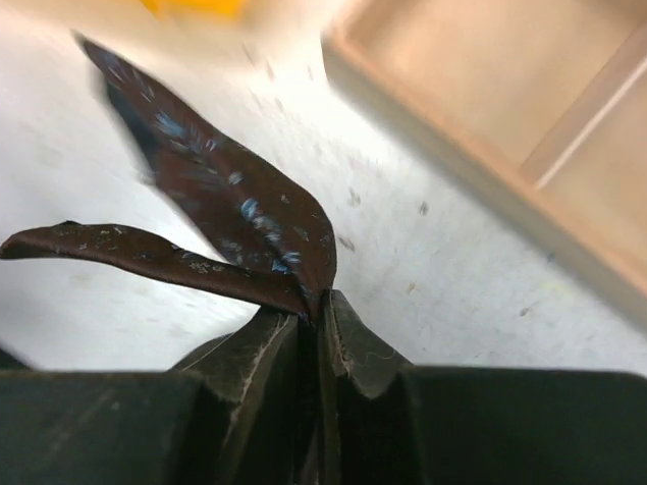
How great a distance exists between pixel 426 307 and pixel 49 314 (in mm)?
217

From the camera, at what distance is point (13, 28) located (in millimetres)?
246

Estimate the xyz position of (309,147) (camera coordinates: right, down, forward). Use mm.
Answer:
(-8, -52, 242)

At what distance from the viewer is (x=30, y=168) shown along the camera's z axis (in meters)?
0.250

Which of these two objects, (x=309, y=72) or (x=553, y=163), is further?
(x=309, y=72)

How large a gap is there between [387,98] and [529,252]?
11.4 centimetres

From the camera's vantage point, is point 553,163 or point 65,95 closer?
point 553,163

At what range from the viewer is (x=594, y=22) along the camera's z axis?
228 mm

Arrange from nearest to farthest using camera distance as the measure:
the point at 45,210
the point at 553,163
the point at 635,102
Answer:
1. the point at 553,163
2. the point at 635,102
3. the point at 45,210

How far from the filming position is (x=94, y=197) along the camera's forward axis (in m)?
0.249

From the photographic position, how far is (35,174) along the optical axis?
0.250 metres

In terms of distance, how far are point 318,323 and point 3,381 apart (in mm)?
90

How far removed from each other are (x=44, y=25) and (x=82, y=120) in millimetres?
58

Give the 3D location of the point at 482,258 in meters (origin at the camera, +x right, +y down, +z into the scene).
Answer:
(0.086, 0.008, 0.240)

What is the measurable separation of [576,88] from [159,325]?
0.260 meters

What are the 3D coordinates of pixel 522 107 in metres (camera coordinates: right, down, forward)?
(0.104, -0.071, 0.232)

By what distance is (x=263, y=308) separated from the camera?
0.120 metres

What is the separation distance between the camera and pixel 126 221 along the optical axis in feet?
0.815

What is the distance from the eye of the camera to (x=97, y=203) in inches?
9.80

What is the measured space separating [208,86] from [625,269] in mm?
222

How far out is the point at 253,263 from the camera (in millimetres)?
140

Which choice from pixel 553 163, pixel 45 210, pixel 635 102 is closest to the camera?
pixel 553 163

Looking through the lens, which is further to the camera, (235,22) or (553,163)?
(235,22)
